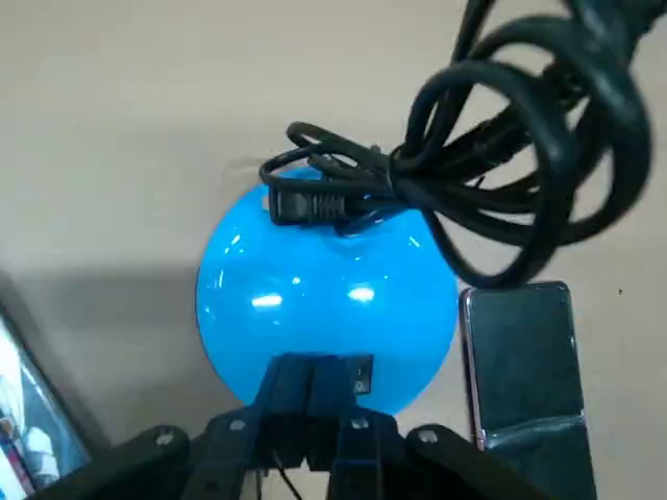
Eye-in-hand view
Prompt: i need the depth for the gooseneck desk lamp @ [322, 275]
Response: approximately 20.6 cm

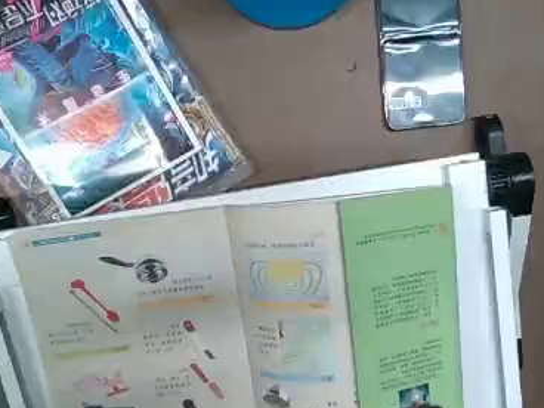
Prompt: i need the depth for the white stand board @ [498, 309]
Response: approximately 43.8 cm

